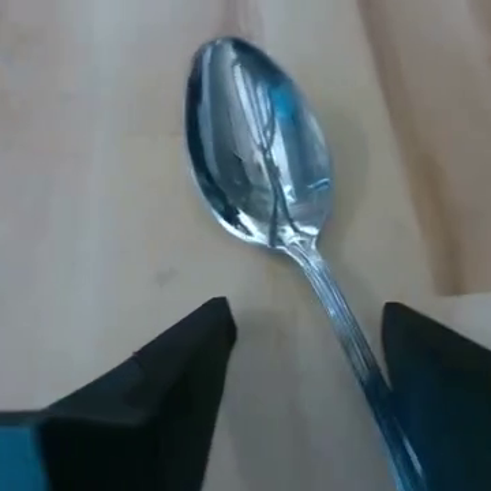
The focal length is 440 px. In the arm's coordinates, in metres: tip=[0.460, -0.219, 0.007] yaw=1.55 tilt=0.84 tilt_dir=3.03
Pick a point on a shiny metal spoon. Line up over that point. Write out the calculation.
Shiny metal spoon: pixel (284, 184)
Where the gripper would land: (311, 327)
Gap right in the picture ≈ -0.010 m
Gap up in the picture ≈ 0.025 m
Picture right, in the arm's axes = (cos(yaw), sin(yaw)) = (cos(1.55), sin(1.55)) = (0.021, 1.000)
Picture up, in the arm's axes = (-sin(yaw), cos(yaw)) = (-1.000, 0.021)
Move = gap right × picture right + gap up × picture up = -0.010 × (0.021, 1.000) + 0.025 × (-1.000, 0.021) = (-0.025, -0.009) m
New position = tip + move = (0.460, -0.219) + (-0.025, -0.009) = (0.435, -0.228) m
Length of the move = √((-0.025)² + (-0.009)²) = 0.027 m
Lined up already (within 0.02 m)? 0.027 ≥ 0.02, so no
